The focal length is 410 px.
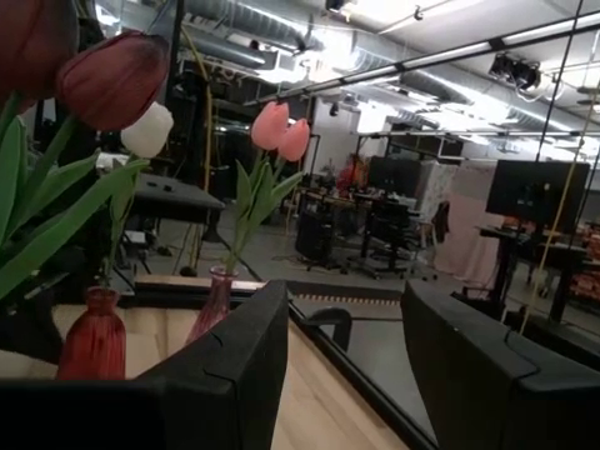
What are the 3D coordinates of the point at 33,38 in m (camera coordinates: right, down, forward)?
(-0.103, -0.072, 0.158)

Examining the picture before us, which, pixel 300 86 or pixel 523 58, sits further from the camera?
pixel 300 86

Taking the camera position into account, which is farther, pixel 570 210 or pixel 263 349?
pixel 570 210

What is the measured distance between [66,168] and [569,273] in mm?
3104

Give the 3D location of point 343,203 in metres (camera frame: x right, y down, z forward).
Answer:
(0.527, -0.265, 4.925)

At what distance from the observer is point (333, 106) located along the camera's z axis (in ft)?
17.219

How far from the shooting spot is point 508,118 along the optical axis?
490.6 cm

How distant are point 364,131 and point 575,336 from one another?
374.8cm

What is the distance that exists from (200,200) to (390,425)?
2.617 feet

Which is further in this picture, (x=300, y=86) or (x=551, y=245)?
(x=300, y=86)

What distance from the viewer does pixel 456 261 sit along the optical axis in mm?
4795

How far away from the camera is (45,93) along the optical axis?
0.169 metres

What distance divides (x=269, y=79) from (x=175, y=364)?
533.2cm

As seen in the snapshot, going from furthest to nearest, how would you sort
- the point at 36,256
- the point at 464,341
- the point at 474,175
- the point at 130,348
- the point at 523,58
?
1. the point at 474,175
2. the point at 523,58
3. the point at 130,348
4. the point at 36,256
5. the point at 464,341

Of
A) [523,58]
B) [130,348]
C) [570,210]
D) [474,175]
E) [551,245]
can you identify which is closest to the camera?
[130,348]

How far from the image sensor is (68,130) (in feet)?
0.544

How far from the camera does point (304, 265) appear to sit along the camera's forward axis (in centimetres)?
452.6

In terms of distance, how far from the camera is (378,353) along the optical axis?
8.869ft

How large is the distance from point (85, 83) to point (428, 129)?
5392 millimetres

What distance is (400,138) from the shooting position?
5.184m

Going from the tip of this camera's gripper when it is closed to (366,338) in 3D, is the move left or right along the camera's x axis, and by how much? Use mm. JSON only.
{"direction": "right", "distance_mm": 471}

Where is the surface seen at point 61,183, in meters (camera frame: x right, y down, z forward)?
(-0.111, -0.019, 0.191)

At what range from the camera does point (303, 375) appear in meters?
0.556

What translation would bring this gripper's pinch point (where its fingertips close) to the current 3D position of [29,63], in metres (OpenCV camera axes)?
(-0.119, -0.082, 0.051)

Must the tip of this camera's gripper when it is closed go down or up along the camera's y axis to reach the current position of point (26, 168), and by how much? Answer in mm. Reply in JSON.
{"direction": "up", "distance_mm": 43}

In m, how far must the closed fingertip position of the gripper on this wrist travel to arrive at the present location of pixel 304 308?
0.680

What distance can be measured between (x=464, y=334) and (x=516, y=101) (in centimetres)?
563.8
